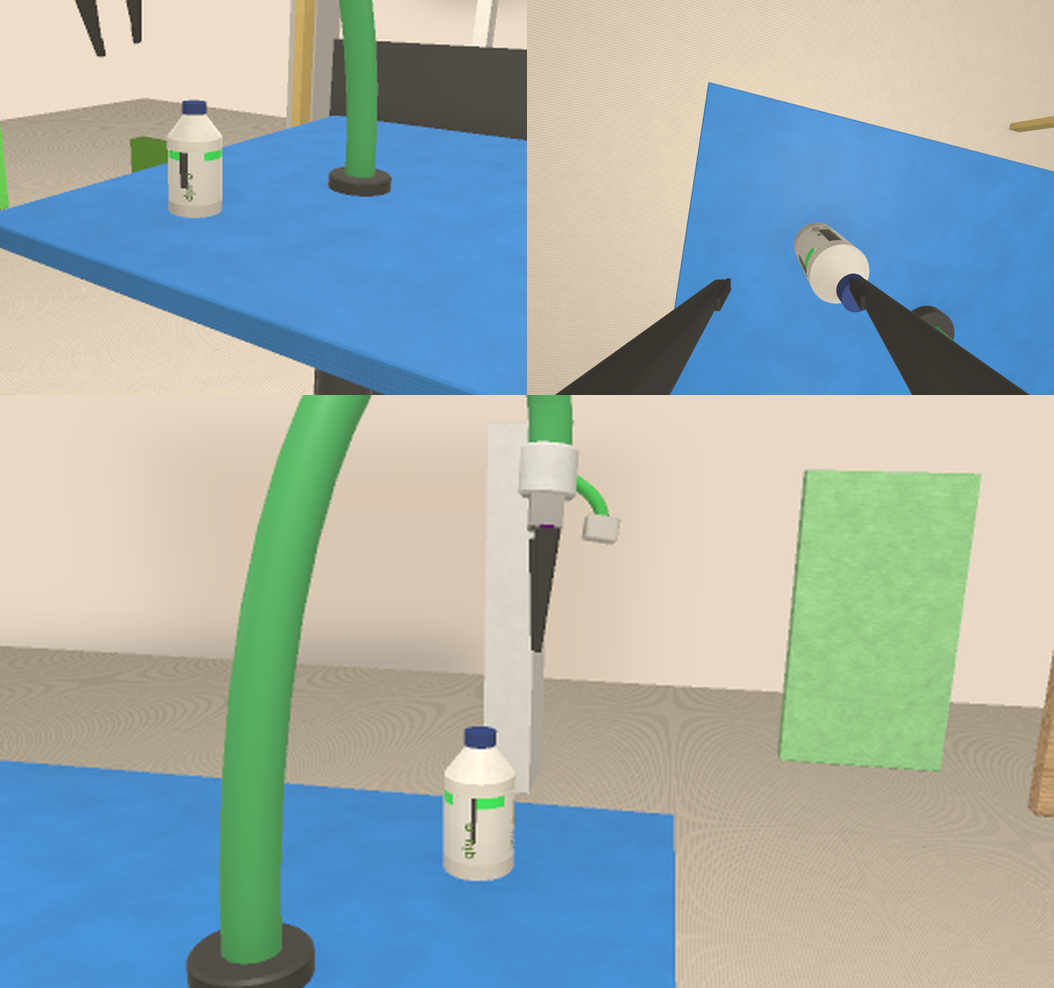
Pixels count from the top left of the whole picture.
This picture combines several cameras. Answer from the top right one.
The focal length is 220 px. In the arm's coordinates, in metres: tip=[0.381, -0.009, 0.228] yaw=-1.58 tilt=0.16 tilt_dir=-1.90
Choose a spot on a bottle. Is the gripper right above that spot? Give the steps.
Bottle: at (830, 263)
Spot straight below the gripper: (768, 210)
Gap right in the image ≈ 0.055 m
Gap up in the image ≈ -0.034 m
Image right, in the arm's axes = (cos(yaw), sin(yaw)) = (cos(-1.58), sin(-1.58)) = (-0.009, -1.000)
Image up, in the arm's axes = (-sin(yaw), cos(yaw)) = (1.000, -0.009)
Move = gap right × image right + gap up × image up = 0.055 × (-0.009, -1.000) + (-0.034) × (1.000, -0.009) = (-0.034, -0.055) m
Target = tip + move = (0.381, -0.009) + (-0.034, -0.055) = (0.347, -0.064) m
Length of the move = √((-0.034)² + (-0.055)²) = 0.065 m
Lined up (within 0.02 m)? 0.065 ≥ 0.02, so no
